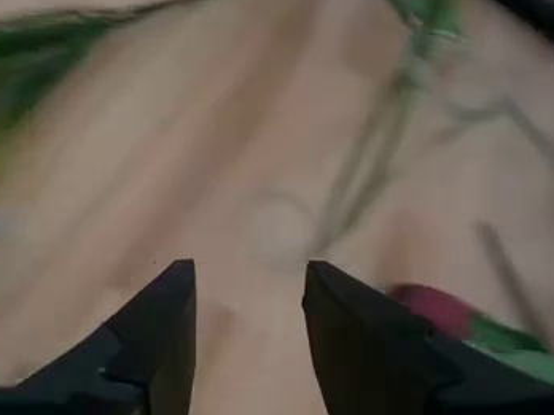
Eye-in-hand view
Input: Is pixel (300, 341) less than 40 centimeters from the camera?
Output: Yes.
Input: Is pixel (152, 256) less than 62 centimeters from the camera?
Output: Yes.
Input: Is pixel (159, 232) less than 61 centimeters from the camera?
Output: Yes.
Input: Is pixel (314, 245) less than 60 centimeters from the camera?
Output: Yes.
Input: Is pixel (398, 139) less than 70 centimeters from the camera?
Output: Yes.
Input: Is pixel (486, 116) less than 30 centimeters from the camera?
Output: No.
